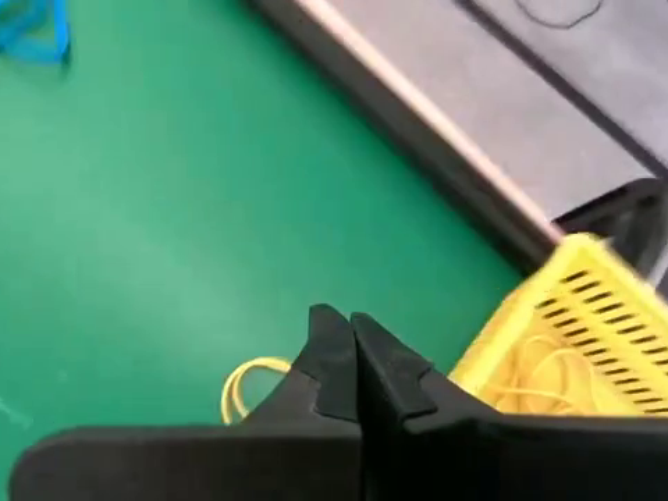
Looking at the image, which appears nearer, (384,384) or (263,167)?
(384,384)

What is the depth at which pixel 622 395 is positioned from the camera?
9.56 inches

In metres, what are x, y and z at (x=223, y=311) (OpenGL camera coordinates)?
(-0.052, -0.028, -0.207)

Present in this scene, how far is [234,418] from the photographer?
0.633 ft

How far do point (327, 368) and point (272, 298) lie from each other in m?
0.143

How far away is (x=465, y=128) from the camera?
1.422m

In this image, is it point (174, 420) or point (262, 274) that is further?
point (262, 274)

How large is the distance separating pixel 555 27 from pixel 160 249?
190.5 cm

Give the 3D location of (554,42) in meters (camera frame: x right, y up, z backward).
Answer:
(0.784, 0.743, -1.654)

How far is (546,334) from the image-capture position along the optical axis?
0.245 meters

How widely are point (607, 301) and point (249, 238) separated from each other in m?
0.170

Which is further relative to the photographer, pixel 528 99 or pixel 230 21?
pixel 528 99

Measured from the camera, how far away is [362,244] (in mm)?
237

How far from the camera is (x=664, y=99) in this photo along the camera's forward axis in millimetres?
1701

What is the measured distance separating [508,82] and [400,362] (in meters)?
1.661

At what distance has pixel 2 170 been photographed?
7.84 inches

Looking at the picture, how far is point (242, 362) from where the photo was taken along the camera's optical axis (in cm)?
20.2
